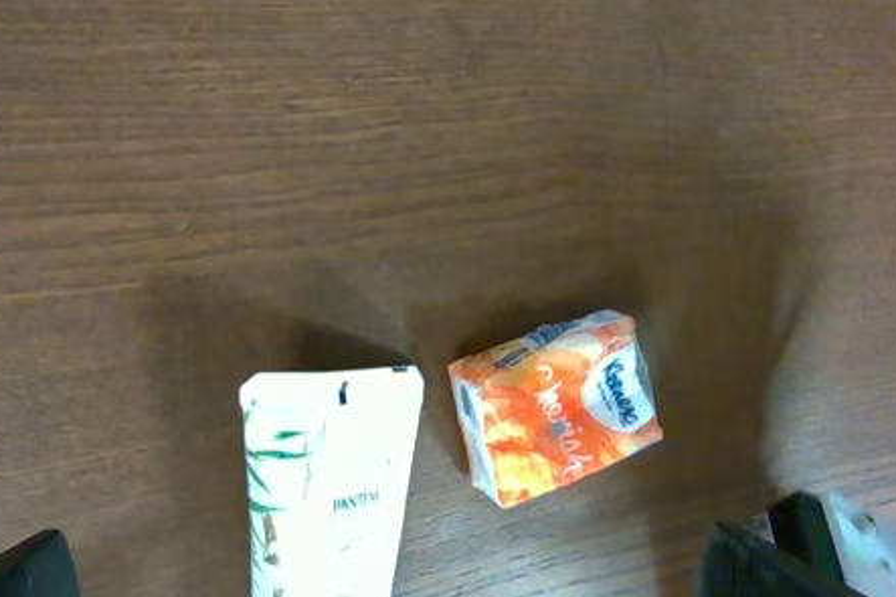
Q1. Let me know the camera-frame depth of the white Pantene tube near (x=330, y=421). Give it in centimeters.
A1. I'd say 20.7 centimeters.

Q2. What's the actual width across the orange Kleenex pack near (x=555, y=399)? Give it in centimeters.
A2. 7.6 centimeters, roughly.

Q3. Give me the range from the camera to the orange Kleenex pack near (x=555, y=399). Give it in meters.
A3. About 0.235 meters from the camera.

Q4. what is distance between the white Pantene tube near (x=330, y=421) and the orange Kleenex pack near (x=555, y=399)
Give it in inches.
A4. It's about 3.3 inches.

